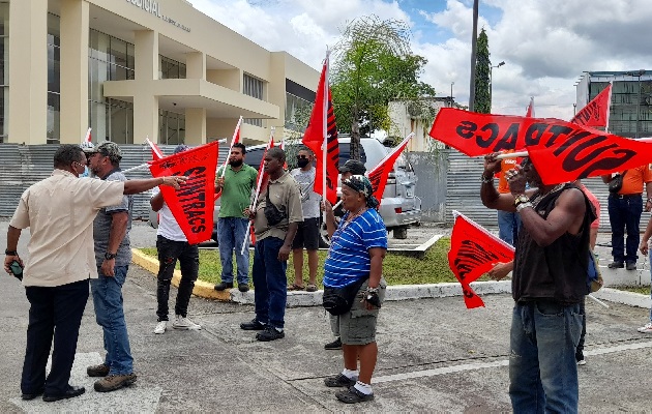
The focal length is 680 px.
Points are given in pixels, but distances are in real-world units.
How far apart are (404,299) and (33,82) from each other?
832 inches

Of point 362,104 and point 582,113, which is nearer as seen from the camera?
point 582,113

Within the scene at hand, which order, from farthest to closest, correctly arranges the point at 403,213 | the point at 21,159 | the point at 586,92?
the point at 586,92 > the point at 21,159 > the point at 403,213

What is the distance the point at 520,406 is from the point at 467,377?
69.5 inches

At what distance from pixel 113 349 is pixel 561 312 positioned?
3.34m

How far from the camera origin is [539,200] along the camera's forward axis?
12.5ft

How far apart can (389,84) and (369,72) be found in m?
0.77

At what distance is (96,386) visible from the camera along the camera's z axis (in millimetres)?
5090

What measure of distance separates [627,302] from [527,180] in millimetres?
5903

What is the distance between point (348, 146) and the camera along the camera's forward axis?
1300cm

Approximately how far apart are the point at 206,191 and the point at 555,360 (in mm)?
4023

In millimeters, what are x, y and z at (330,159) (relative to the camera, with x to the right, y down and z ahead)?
(51, -515, 7441)

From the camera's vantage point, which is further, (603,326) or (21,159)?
(21,159)

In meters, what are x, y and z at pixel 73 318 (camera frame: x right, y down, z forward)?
(-1.84, 0.81, 4.97)

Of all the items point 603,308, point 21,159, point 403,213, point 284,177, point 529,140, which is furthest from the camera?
point 21,159

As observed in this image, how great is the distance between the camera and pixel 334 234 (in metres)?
5.22

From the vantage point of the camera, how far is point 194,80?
105 feet

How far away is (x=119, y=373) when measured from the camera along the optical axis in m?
5.19

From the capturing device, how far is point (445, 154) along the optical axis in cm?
1917

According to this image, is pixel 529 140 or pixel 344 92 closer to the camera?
pixel 529 140

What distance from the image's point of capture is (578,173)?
3.66 m

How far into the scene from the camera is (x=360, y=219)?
501 cm

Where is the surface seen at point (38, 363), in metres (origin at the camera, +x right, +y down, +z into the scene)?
(-2.09, 1.14, 4.95)
